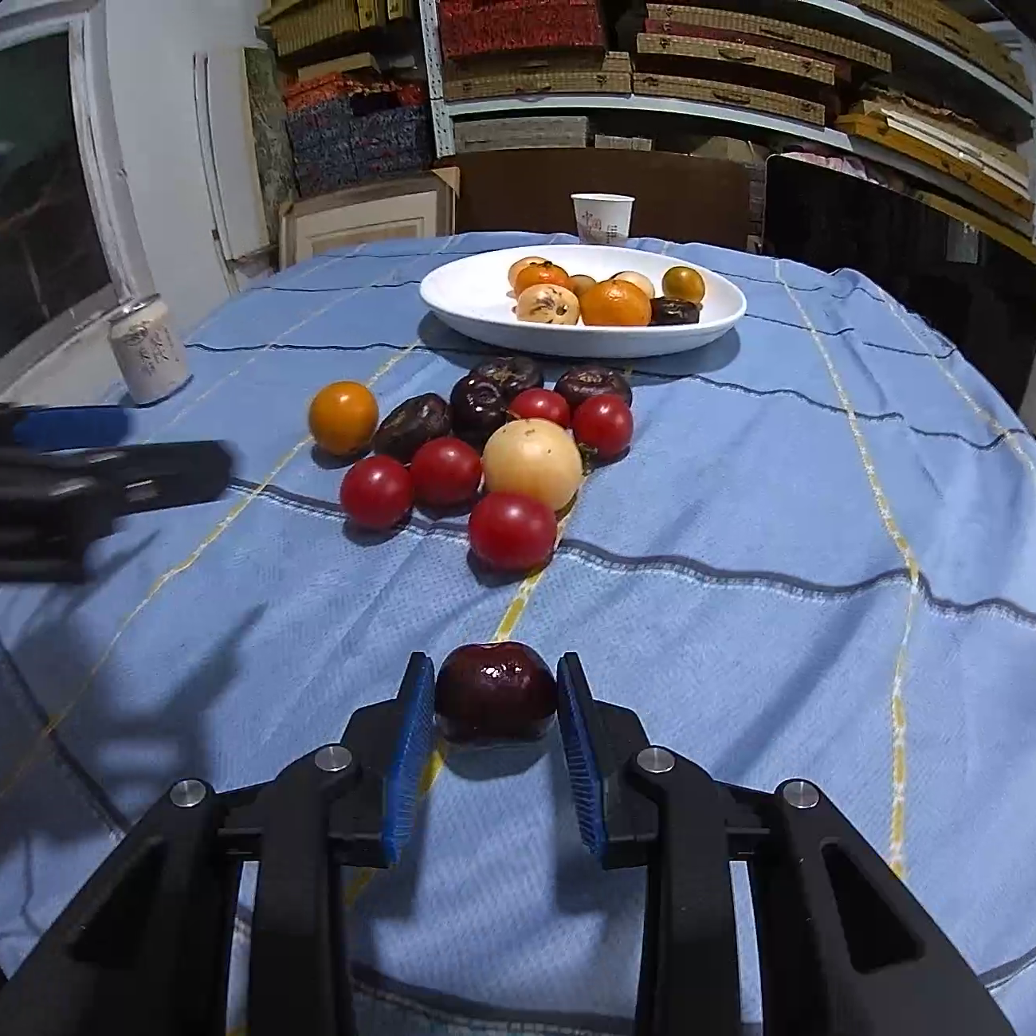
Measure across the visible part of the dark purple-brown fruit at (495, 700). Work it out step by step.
Real size ~ 2.4 cm
Opposite edges: (493, 644), (497, 741)
Size in pixels = sqrt((497 - 493)**2 + (741 - 644)**2) = 97 px
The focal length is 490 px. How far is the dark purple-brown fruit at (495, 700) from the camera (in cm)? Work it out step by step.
Depth = focal length * real size / size in pixels = 490 * 2.4 / 97 = 12.1 cm
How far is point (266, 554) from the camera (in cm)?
19.8
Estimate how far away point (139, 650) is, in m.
0.161
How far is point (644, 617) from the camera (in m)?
0.162
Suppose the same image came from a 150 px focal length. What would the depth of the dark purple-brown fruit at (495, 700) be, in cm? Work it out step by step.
Depth = focal length * real size / size in pixels = 150 * 2.4 / 97 = 3.7 cm
